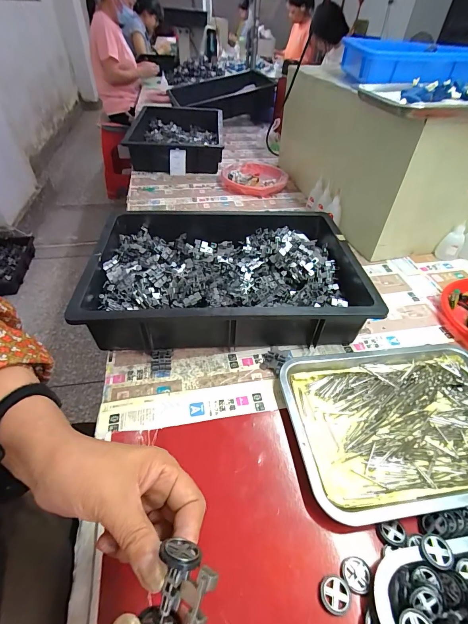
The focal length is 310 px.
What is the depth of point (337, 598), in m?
0.28
